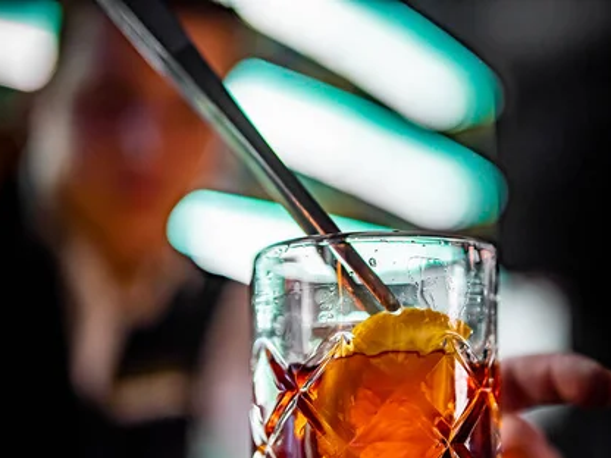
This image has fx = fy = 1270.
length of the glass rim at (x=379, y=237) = 7.5 cm
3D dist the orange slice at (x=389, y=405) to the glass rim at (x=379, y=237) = 5.6 cm
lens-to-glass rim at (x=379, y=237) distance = 41.8 cm
